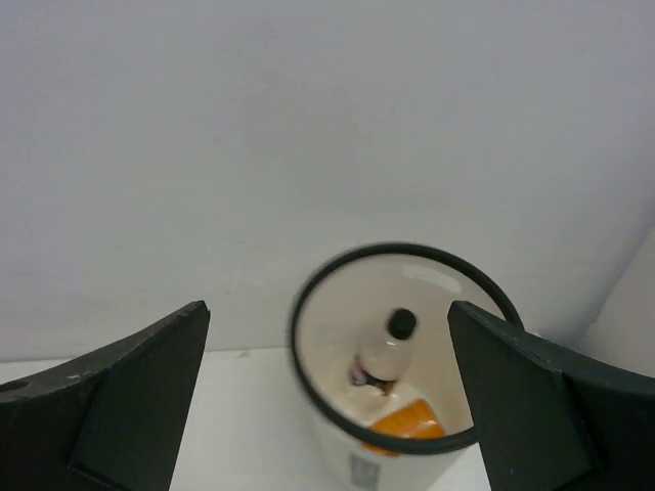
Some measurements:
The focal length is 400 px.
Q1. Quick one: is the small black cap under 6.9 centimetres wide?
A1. Yes.

